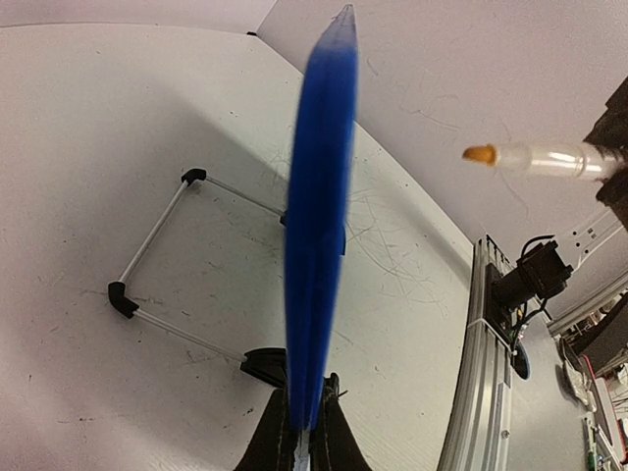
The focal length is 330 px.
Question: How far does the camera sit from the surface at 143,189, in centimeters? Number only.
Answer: 26.1

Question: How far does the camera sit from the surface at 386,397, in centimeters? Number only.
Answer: 27.3

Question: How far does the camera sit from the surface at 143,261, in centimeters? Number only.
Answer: 22.3

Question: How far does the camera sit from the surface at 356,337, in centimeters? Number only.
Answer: 30.4

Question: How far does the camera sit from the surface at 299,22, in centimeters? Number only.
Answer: 73.1

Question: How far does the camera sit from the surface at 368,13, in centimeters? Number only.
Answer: 64.7

